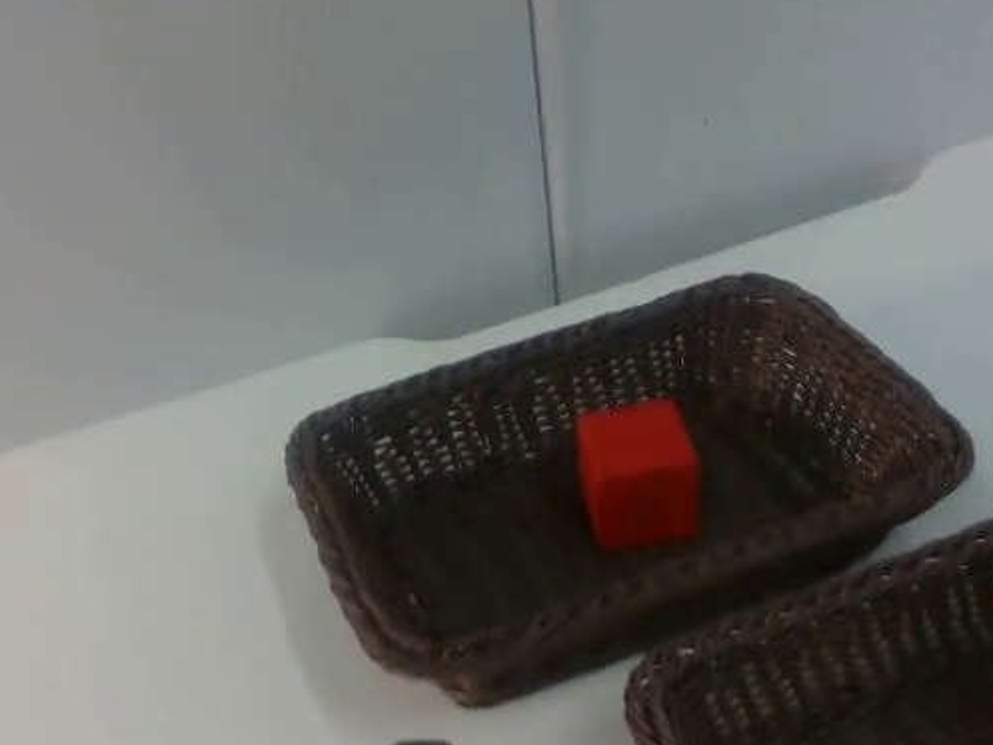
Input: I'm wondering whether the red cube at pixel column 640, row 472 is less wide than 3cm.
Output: No
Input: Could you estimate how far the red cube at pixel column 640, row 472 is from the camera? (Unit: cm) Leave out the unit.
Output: 56.6
